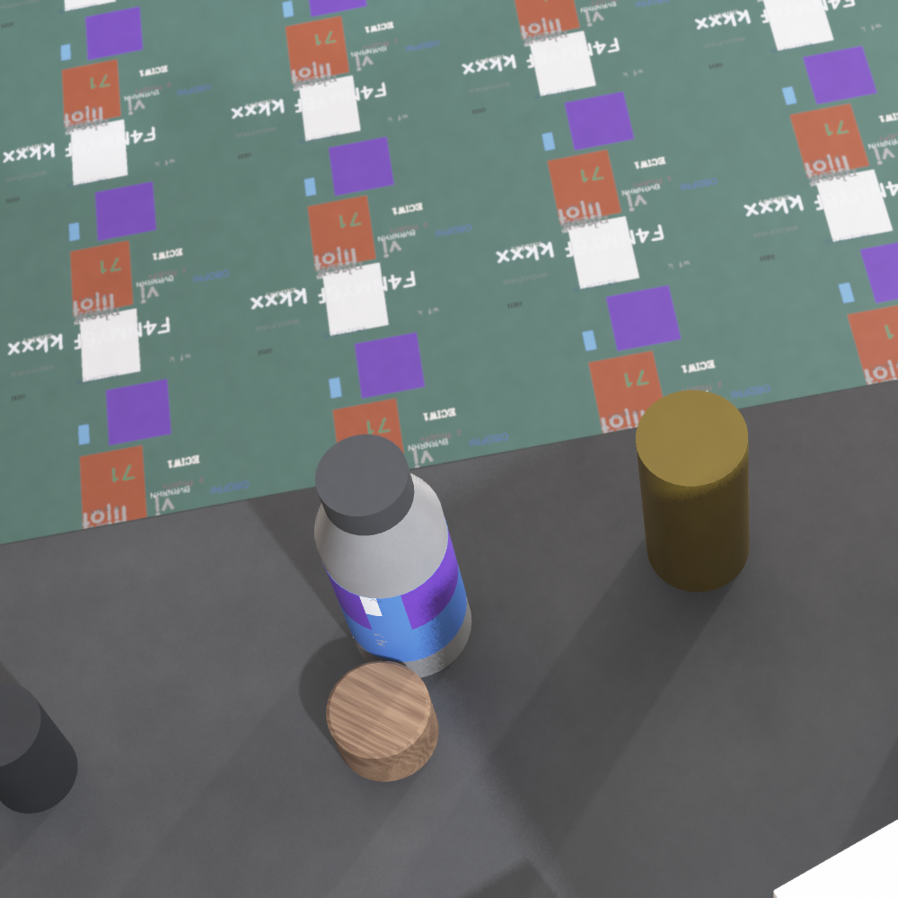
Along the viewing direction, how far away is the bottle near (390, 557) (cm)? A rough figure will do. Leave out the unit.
66
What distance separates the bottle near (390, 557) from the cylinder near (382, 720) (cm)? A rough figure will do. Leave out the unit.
7
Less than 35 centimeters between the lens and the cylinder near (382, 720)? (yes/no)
No
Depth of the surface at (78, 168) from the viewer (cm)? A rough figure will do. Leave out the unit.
193
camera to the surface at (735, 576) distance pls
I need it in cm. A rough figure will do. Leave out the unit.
73
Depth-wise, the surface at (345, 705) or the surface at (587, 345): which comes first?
surface at (345, 705)
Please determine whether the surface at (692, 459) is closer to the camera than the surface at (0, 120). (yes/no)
Yes
